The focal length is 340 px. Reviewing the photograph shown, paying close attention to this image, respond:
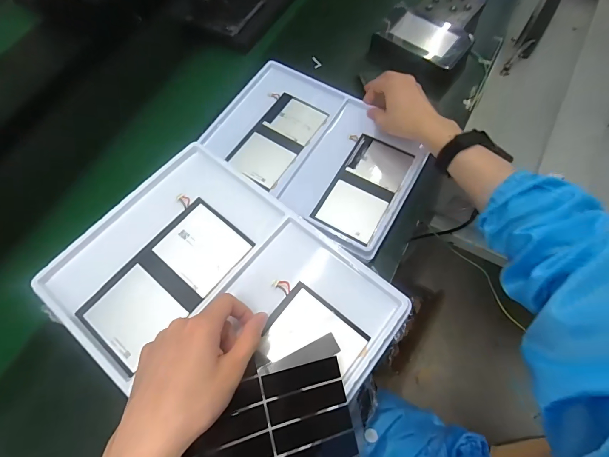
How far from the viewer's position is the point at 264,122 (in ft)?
1.825

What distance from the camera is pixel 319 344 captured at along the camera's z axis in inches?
12.99

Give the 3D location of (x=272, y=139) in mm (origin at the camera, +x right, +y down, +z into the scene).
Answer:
(-51, -144, 546)

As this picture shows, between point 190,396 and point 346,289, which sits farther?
point 346,289

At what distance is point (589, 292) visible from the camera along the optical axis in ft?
0.905

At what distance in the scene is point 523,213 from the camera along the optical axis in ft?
1.150

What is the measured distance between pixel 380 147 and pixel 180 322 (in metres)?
0.407

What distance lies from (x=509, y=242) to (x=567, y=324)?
0.391 feet

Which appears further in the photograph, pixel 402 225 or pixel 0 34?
pixel 0 34

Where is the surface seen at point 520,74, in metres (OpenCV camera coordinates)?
(0.449, -0.320, 0.698)

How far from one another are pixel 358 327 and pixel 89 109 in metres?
0.712

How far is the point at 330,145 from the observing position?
539 millimetres

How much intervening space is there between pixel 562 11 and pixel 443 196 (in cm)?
55.8

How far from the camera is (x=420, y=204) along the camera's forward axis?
559mm

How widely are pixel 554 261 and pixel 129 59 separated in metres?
0.827

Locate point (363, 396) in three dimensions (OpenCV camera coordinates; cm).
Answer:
(8.1, 23.0, 46.0)

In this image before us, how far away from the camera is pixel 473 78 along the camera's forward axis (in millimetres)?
630

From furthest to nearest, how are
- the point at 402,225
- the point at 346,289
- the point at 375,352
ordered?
the point at 402,225, the point at 346,289, the point at 375,352

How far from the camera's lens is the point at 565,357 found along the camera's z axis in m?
0.264

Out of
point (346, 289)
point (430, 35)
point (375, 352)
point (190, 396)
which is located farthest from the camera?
point (430, 35)

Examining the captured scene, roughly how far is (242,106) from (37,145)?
418 mm

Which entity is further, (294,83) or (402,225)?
(294,83)

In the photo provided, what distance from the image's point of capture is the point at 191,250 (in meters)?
0.370
